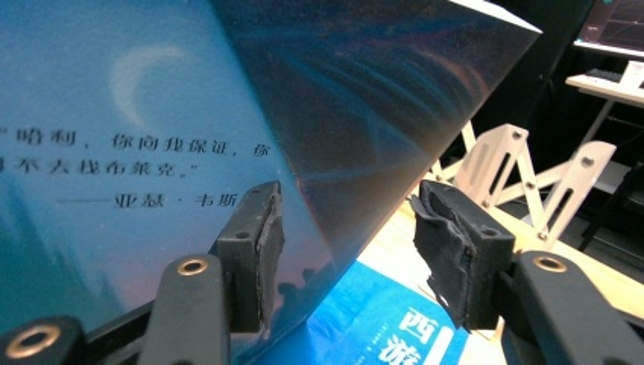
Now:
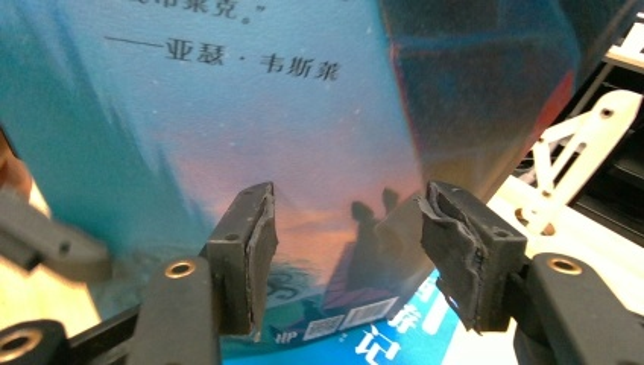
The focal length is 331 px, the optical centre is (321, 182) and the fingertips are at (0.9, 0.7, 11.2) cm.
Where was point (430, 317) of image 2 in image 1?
[430, 357]
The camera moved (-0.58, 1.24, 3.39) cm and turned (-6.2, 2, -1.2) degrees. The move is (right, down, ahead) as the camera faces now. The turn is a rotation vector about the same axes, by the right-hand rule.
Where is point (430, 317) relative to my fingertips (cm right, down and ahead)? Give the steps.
Match in image 1: (430, 357)
Lens distortion: small
Corrected for the turn = (430, 357) rotated by (6.2, -2, 1.2) degrees = (409, 314)
Shift in x = 409 − 430 = -21 px
Pixels from centre = 409 − 321 = 88 px
Depth = (focal length × move right − pixels from centre × move ahead) / shift = (331 × (-0.58) − 88 × 3.39) / (-21) = (-191.98 − 298.32) / (-21) = -490.3 / (-21) = 23.3 cm
Right of the camera = (x − centre x) × depth / focal length = (430 − 321) × 23.3 / 331 = 7.7 cm
Down from the camera = (y − centre y) × depth / focal length = (317 − 182) × 23.3 / 331 = 9.5 cm
Offset = (right, down, depth) − fingertips = (7.7, 9.5, 23.3) − (0.9, 0.7, 11.2) = (6.8, 8.8, 12.1) cm
Between the fingers? no
